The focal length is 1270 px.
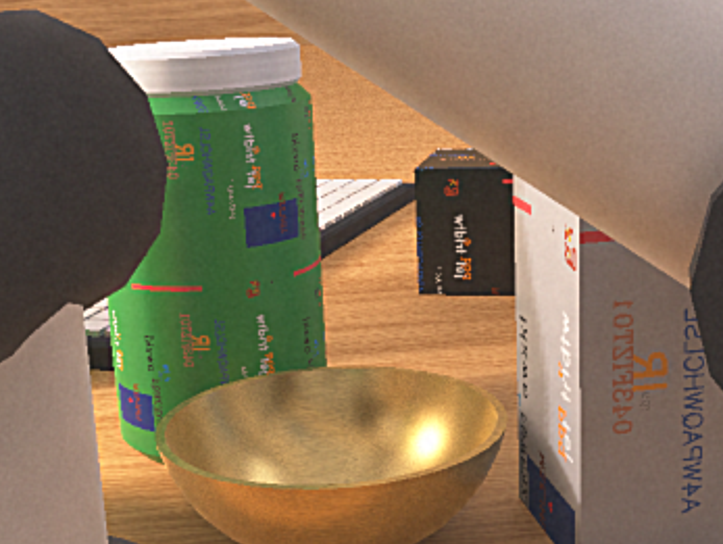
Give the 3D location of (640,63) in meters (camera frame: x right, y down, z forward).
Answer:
(0.051, -0.038, 0.234)

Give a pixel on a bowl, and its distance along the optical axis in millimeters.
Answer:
[332,447], 440 millimeters

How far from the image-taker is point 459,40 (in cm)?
23.7

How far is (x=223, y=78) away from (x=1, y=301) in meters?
0.214

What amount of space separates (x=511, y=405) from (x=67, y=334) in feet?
0.916

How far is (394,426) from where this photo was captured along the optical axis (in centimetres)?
43.9

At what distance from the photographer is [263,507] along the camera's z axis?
13.78 inches

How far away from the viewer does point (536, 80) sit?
237 mm

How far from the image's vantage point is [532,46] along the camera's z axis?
0.771 feet

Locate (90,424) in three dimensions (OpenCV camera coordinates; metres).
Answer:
(-0.060, 0.034, 0.280)

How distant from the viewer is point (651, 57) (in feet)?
0.767

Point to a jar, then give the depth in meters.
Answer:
(221, 230), 0.435 meters

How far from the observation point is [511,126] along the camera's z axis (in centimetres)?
24.5

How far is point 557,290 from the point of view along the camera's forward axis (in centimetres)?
36.3
